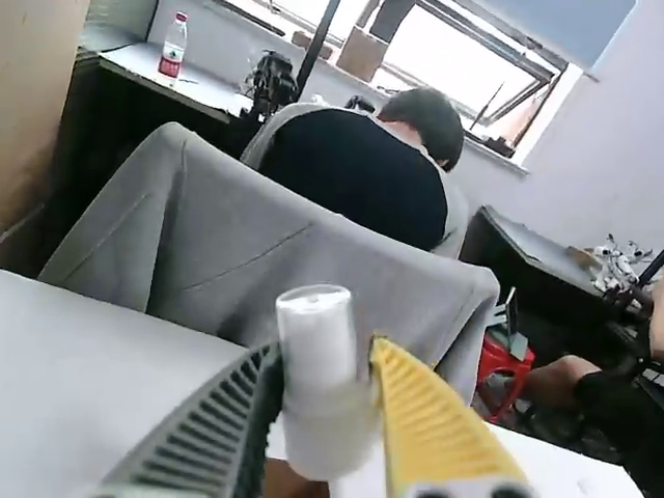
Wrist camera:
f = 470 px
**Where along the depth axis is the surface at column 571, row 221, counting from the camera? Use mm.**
Close to 2252 millimeters.

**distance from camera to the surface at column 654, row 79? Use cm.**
196.4 centimeters from the camera.

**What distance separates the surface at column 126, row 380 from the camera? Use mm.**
Roughly 415 millimeters.

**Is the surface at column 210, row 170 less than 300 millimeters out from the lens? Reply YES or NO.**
NO

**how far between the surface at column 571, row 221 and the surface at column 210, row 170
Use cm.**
Roughly 221.0 centimeters in a straight line.

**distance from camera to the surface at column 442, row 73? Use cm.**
Close to 204.5 centimeters.

